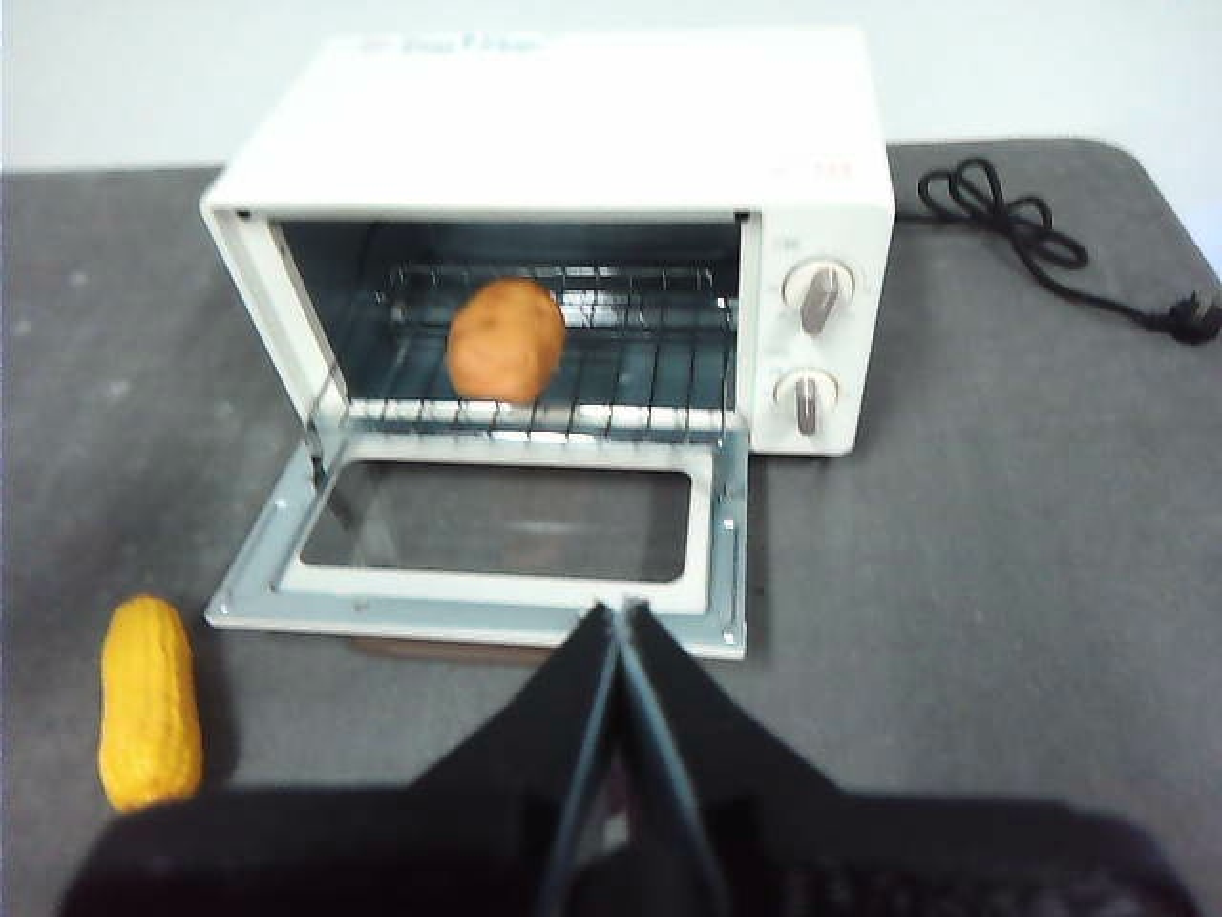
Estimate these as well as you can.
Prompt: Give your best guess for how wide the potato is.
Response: 6.8 cm.

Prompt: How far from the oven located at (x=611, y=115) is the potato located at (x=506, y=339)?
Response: 14.1 cm.

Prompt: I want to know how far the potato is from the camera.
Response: 48.9 cm.

